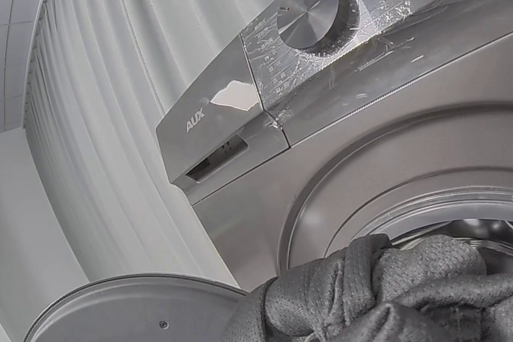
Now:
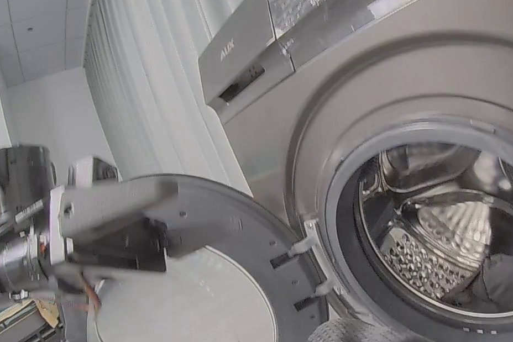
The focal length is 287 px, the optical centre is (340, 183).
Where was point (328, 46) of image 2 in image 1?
[332, 118]
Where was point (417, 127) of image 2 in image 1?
[442, 204]
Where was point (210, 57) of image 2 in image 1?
[172, 126]
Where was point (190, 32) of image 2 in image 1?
[135, 93]
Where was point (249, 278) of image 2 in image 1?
out of view
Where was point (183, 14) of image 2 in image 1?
[127, 73]
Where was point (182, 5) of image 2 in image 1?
[126, 63]
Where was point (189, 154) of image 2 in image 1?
[141, 222]
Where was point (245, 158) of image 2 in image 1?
[224, 242]
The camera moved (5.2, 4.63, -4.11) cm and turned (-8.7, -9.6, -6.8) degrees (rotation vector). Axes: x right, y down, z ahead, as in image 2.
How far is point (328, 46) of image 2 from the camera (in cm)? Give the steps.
Match in image 1: (332, 118)
Lens distortion: too large to triangulate
Depth ≈ 26.3 cm
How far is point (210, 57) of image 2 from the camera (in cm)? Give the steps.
Match in image 1: (172, 126)
Lens distortion: too large to triangulate
Depth ≈ 39.2 cm
